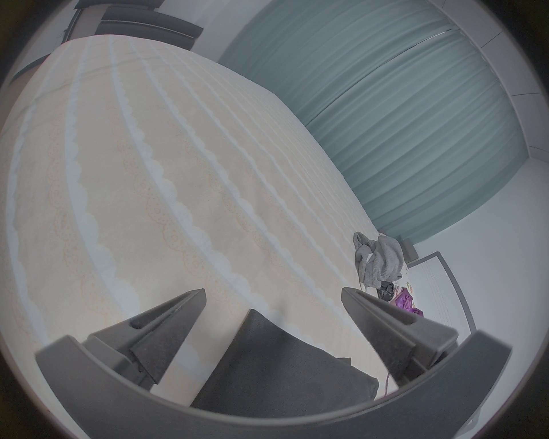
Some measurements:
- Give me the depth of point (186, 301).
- From the lens, point (186, 301) is about 7.1 centimeters away.
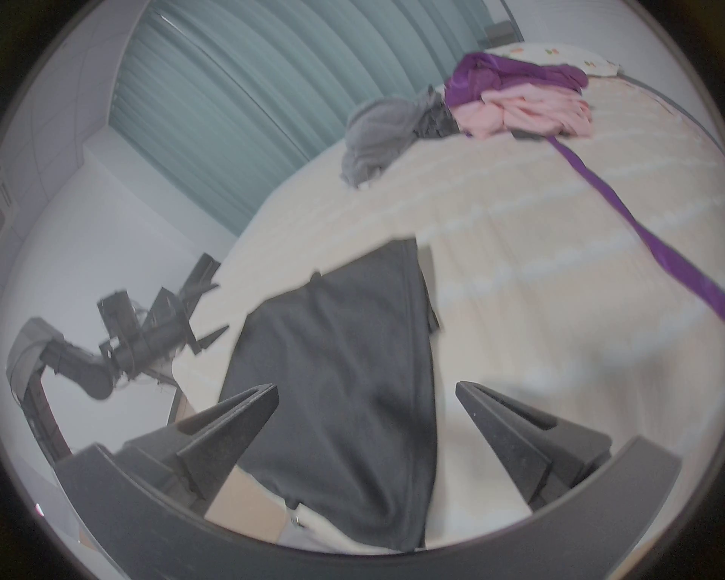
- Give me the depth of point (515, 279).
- From the lens, point (515, 279) is about 12.3 centimeters away.
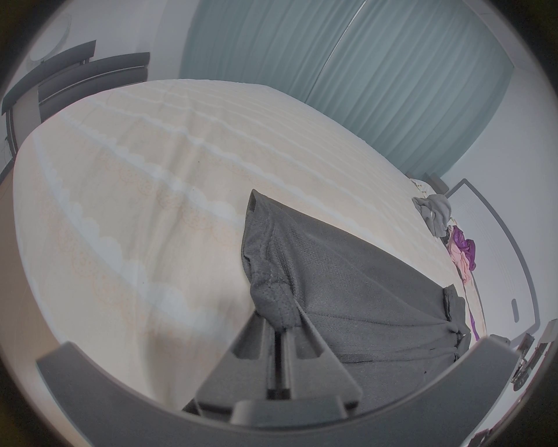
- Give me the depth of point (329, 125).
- From the lens, point (329, 125) is about 64.2 centimeters away.
